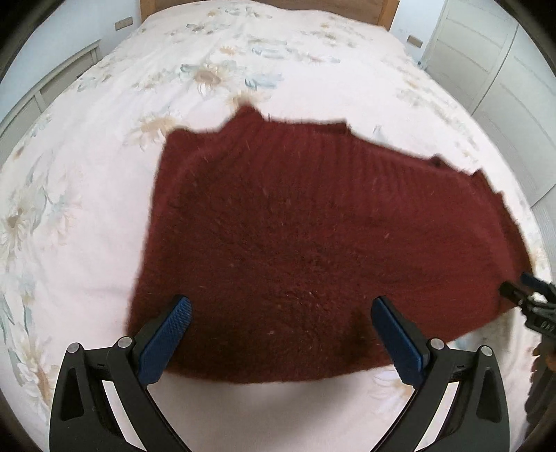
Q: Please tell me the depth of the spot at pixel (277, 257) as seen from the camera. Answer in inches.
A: Close to 5.3 in.
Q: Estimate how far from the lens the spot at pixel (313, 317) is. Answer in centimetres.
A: Looks like 12.3 cm.
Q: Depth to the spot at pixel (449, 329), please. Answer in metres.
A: It's 0.125 m away.
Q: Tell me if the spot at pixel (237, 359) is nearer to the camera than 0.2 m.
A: yes
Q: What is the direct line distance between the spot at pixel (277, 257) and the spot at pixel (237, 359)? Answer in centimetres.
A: About 6.9 cm apart.
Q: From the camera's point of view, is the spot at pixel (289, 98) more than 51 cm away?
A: no
